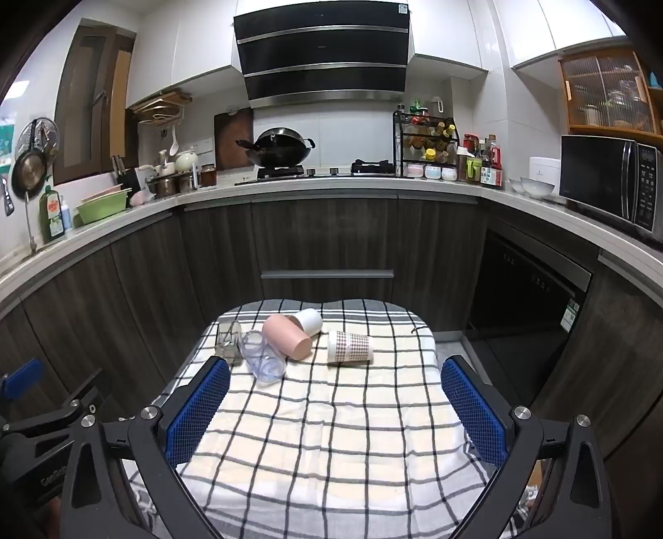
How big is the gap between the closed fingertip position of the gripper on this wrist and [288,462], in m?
0.312

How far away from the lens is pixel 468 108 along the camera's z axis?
1078 mm

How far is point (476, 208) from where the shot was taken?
0.934 m

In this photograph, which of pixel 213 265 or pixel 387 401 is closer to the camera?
pixel 387 401

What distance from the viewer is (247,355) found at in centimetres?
48.1

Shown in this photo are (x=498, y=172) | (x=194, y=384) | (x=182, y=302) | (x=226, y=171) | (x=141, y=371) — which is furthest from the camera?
(x=226, y=171)

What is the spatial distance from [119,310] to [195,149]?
1.219 metres

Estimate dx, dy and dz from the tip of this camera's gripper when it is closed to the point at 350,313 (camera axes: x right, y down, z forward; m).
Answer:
(0.041, 0.044, 0.580)

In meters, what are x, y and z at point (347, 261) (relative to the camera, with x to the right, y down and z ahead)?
(0.053, -0.100, 1.080)

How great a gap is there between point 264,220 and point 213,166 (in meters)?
0.711

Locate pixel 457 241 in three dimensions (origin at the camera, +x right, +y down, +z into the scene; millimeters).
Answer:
(528, -188, 1004)

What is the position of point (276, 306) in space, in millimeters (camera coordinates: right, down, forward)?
(-178, 66, 752)

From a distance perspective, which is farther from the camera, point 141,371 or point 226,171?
point 226,171

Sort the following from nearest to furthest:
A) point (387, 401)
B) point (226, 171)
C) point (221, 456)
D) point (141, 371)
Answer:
point (221, 456) → point (387, 401) → point (141, 371) → point (226, 171)

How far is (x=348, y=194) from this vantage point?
951 millimetres

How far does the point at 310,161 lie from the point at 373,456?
1.496 meters

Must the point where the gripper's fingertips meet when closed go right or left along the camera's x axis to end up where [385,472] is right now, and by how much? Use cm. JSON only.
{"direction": "right", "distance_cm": 7.4}

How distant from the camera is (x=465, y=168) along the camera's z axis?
3.402 ft

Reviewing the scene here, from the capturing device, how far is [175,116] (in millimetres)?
1124

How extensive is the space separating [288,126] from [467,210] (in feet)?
3.676

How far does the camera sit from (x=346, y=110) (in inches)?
49.48

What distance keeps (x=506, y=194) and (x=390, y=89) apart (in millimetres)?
893

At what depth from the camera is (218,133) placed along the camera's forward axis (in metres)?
1.298

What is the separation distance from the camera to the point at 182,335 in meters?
1.050

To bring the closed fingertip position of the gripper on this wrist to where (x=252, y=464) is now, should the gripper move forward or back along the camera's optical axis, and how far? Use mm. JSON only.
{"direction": "forward", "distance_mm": 180}

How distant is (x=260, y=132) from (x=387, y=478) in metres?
1.692

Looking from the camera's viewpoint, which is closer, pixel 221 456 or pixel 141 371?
pixel 221 456
